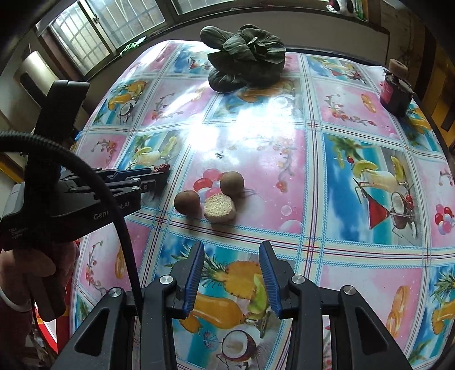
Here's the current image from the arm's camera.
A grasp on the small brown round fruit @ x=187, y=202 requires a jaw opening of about 2.5 centimeters.
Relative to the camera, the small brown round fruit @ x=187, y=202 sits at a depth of 15.7 centimeters.
